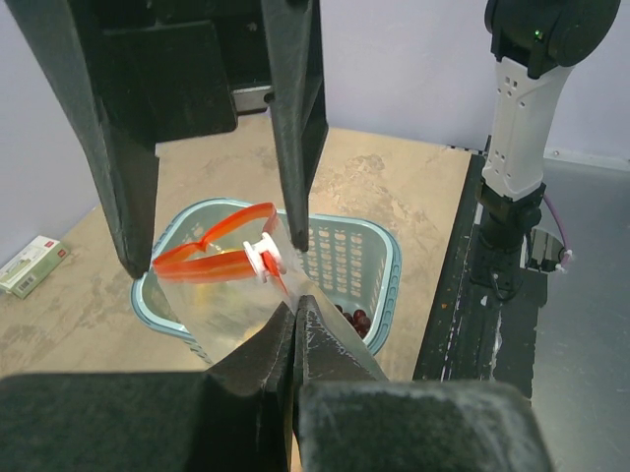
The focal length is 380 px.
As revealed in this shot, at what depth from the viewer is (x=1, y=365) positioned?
57.5cm

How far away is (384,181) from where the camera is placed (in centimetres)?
77.7

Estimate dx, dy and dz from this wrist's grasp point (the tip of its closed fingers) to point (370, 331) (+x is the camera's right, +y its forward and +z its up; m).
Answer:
(0.058, 0.226, -0.066)

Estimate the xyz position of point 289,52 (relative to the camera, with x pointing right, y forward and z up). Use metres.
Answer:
(-0.009, 0.120, 0.059)

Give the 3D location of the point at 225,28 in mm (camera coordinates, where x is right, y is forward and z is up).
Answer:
(-37, 150, 84)

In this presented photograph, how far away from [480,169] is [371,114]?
0.922ft

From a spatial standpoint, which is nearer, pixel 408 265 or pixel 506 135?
pixel 506 135

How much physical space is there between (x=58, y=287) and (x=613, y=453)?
843 mm

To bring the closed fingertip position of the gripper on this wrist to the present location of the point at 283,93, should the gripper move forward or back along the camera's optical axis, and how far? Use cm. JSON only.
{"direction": "back", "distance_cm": 2.8}

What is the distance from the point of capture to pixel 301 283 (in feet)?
0.46

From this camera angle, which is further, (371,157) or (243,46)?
(371,157)

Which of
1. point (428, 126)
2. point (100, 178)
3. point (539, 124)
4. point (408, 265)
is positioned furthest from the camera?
point (428, 126)

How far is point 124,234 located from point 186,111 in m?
0.07

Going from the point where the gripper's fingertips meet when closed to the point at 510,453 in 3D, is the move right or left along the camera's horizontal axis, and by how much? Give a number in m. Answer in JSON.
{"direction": "right", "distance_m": 0.023}

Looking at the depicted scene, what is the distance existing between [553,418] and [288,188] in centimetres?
51.1

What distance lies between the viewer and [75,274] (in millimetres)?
679

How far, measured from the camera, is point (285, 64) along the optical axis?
0.12 meters

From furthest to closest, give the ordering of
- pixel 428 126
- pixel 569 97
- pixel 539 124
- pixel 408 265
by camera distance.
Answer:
pixel 428 126 → pixel 569 97 → pixel 408 265 → pixel 539 124

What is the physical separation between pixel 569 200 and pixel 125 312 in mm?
803

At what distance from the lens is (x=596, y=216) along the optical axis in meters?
0.67

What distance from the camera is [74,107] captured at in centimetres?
11.6

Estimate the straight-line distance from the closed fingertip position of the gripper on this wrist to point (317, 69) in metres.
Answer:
0.10

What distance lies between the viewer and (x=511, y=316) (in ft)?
1.82

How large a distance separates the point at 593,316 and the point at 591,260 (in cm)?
10.8

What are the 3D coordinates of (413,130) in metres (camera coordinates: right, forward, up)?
(0.217, 0.881, 0.252)

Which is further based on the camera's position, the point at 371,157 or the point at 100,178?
the point at 371,157

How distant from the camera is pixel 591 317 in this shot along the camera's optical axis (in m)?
0.55
